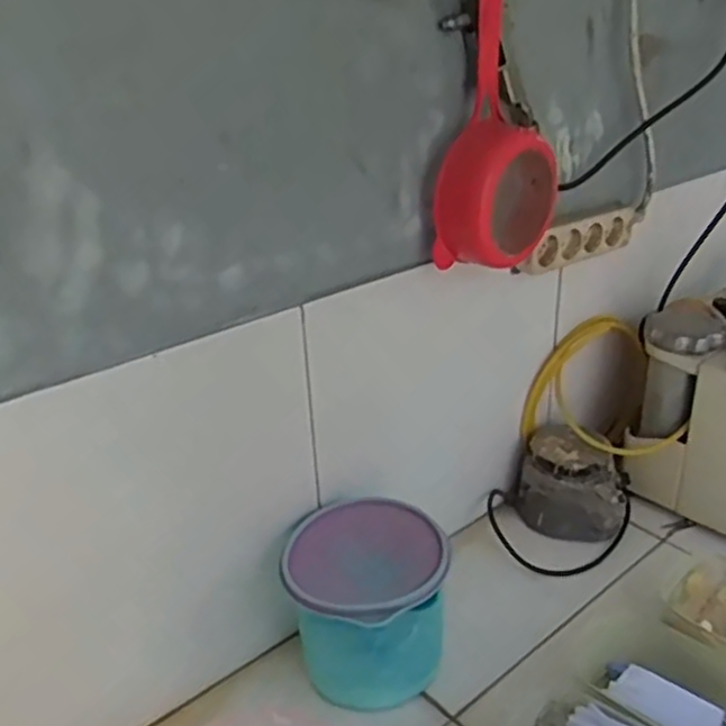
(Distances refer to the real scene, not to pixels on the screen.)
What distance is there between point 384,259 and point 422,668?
41.5cm

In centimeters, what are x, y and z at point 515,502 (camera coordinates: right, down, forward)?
(21.3, 19.5, 107.1)

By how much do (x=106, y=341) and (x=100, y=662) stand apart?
35.6 centimetres

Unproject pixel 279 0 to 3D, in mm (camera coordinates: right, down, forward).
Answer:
(-64, -287, 642)

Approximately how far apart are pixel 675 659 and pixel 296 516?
0.426 meters

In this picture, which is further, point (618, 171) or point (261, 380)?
point (618, 171)

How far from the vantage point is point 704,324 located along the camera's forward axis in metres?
0.963

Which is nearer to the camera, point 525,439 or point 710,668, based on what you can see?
point 710,668

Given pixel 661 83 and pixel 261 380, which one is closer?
pixel 261 380

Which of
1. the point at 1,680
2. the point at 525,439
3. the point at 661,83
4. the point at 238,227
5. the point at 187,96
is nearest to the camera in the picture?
the point at 187,96

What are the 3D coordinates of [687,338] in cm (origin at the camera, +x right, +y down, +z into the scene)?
(40.2, -3.0, 93.5)

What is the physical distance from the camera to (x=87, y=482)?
81.9 cm

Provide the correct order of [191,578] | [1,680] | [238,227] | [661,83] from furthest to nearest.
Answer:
[661,83]
[191,578]
[1,680]
[238,227]

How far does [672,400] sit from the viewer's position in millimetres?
969

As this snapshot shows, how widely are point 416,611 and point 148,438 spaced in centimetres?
32.8

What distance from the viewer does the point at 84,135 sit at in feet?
1.912

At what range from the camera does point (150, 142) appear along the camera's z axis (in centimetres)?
61.2

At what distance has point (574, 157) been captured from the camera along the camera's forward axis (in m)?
0.936

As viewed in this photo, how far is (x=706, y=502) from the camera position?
3.238 ft

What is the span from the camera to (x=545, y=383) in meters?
1.052

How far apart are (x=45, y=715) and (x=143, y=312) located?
1.330 feet

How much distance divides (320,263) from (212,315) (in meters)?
0.113

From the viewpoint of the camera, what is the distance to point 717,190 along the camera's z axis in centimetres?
116.1
